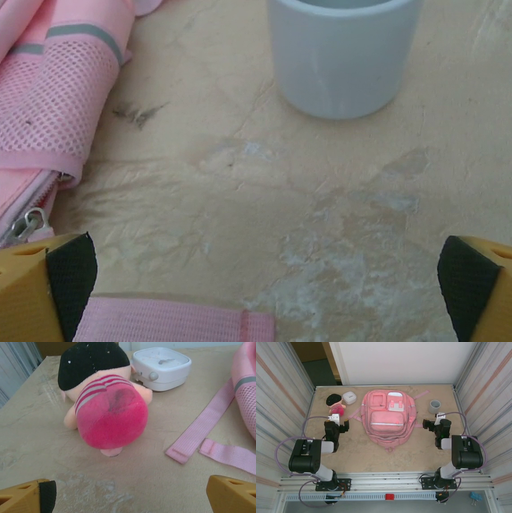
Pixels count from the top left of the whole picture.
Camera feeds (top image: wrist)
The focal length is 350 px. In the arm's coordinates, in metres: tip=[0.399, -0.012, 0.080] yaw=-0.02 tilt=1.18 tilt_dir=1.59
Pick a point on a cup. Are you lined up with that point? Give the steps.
Cup: at (346, 20)
Where the gripper would land, going straight down: (284, 316)
Gap right in the image: about 0.033 m
Gap up in the image: about 0.092 m
Image right, in the arm's axes = (cos(yaw), sin(yaw)) = (cos(-0.02), sin(-0.02)) = (1.000, -0.020)
Image up, in the arm's axes = (-sin(yaw), cos(yaw)) = (0.020, 1.000)
Move = gap right * image right + gap up * image up = 0.033 * (1.000, -0.020) + 0.092 * (0.020, 1.000) = (0.035, 0.091) m
New position = tip + move = (0.399, -0.012) + (0.035, 0.091) = (0.434, 0.079) m
Distance to move = sqrt(0.035^2 + 0.091^2) = 0.097 m
Lined up (within 0.02 m)? 0.097 >= 0.02, so no
